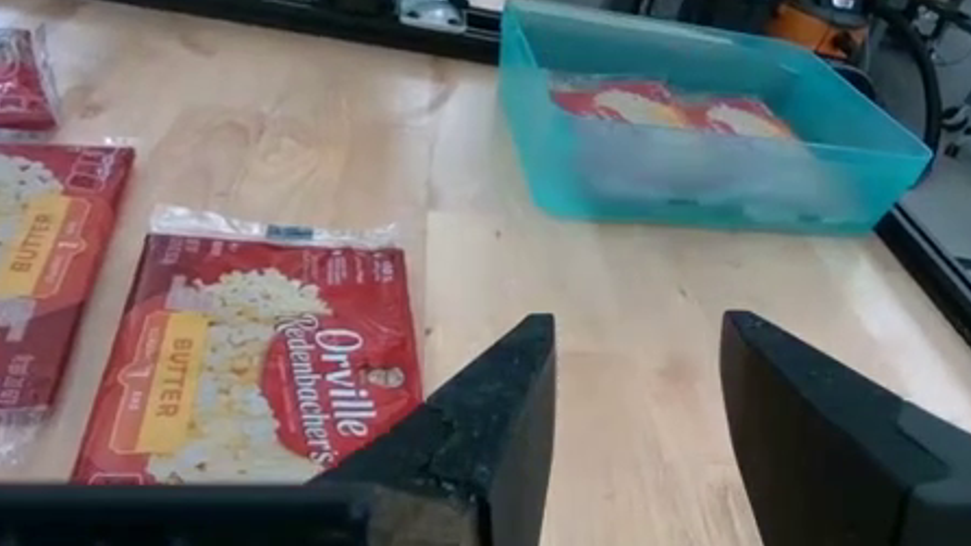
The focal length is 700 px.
The planar move that aligns the end effector with the red packet at column 262, row 375 is 0.118 metres to the left and 0.082 metres down.
The estimated depth of the red packet at column 262, row 375 from the camera is 0.246 metres.
